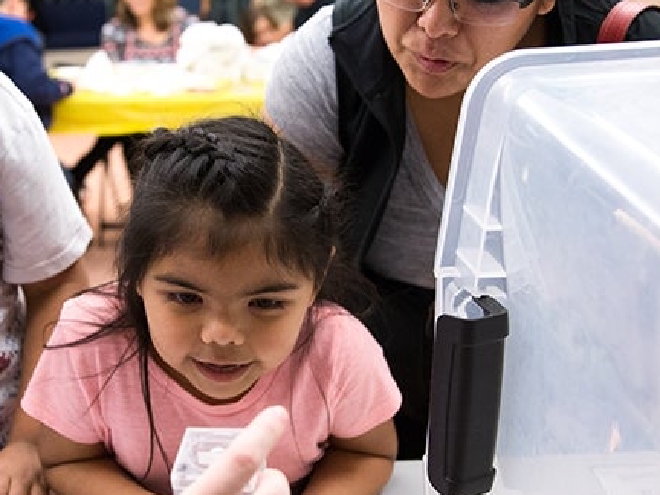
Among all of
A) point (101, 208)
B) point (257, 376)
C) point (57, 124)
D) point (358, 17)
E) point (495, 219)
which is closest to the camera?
point (495, 219)

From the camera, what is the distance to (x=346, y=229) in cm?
113

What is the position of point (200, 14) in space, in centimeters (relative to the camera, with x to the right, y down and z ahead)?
(-94, -168, 676)

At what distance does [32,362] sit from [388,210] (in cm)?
46

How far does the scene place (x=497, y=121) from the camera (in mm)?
631

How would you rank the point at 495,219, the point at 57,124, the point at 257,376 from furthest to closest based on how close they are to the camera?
the point at 57,124
the point at 257,376
the point at 495,219

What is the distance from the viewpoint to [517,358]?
64cm

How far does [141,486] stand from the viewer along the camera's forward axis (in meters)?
0.90

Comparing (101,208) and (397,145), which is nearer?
(397,145)

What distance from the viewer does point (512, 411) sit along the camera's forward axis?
0.66 m

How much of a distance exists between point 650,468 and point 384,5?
2.04 feet

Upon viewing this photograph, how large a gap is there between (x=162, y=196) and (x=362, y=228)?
334mm

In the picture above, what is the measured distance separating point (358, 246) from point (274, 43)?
351 cm

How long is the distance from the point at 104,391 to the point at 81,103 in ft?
8.50

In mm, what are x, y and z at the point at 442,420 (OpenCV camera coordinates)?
(75, 119, 654)

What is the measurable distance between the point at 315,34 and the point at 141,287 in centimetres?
42

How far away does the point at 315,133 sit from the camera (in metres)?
1.14

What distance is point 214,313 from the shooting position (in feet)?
2.73

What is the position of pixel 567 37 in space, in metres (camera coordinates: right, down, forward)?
(0.25, -0.23, 1.07)

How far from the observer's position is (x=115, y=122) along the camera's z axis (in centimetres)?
330

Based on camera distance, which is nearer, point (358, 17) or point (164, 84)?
point (358, 17)

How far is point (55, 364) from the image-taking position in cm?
90

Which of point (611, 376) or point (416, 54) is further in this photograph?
point (416, 54)
